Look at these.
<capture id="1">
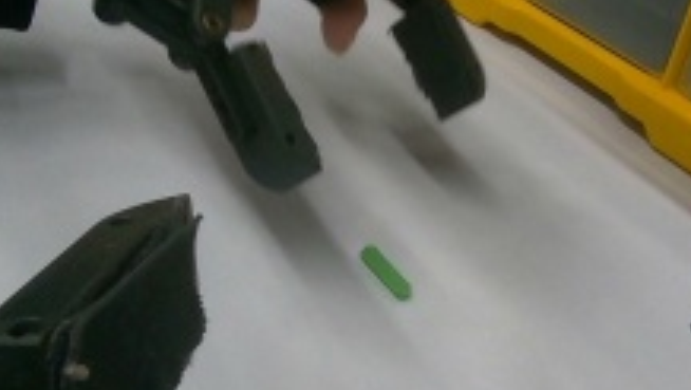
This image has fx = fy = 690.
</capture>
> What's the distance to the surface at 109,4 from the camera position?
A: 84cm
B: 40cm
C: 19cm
C
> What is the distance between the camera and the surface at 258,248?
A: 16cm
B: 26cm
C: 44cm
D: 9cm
B
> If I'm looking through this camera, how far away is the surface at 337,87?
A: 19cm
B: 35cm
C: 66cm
B
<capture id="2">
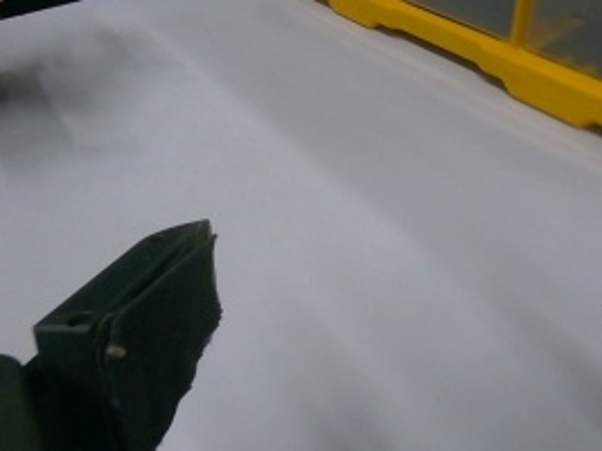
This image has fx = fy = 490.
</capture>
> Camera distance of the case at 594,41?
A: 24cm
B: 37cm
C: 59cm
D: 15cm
A
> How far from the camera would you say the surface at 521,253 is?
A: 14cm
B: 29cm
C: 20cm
C
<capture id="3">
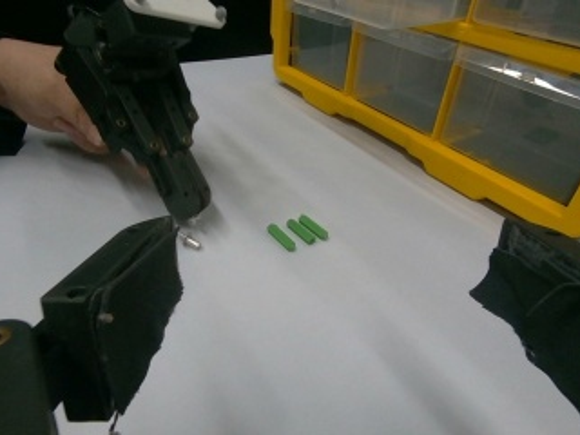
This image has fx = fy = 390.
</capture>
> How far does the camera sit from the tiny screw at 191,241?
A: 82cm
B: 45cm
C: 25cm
C
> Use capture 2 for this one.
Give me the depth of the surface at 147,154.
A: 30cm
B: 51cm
A
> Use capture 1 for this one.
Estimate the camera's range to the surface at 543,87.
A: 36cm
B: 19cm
A
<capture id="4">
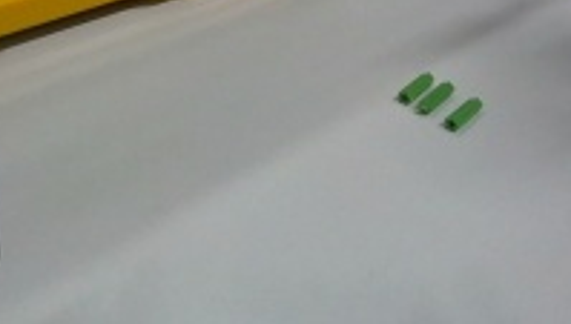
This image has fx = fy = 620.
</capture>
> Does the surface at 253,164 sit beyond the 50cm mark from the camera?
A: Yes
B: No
B
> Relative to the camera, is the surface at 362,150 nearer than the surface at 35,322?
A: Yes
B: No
B
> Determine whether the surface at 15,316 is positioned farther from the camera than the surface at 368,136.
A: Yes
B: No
B
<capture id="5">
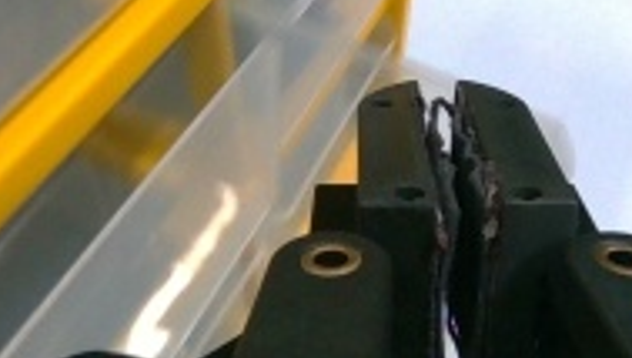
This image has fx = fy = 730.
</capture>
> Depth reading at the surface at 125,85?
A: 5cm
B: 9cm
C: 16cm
C
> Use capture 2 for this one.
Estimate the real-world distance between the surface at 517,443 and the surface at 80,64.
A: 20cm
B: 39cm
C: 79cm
B
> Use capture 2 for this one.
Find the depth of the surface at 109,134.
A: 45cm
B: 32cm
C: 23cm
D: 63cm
B
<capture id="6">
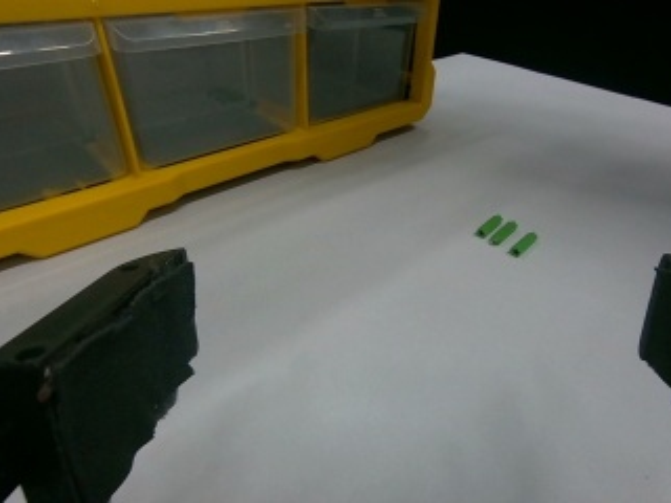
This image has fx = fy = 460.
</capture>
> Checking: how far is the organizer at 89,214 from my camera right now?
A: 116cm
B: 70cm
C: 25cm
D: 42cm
C
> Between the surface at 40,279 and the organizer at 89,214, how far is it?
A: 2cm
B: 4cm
B
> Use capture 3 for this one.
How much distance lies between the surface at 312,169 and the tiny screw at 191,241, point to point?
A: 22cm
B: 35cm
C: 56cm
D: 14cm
D
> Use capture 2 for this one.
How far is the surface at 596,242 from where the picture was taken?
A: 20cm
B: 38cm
A
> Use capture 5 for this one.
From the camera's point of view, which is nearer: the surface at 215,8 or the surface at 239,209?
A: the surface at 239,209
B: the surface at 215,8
B
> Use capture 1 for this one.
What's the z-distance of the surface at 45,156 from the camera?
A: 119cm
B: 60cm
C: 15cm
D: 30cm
D
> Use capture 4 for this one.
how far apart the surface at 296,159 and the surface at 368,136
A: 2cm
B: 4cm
B
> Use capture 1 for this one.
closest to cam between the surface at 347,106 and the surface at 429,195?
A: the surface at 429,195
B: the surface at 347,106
A
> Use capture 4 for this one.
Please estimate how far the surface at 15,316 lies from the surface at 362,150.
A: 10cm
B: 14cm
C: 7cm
B
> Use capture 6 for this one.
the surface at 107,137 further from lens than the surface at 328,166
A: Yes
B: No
B
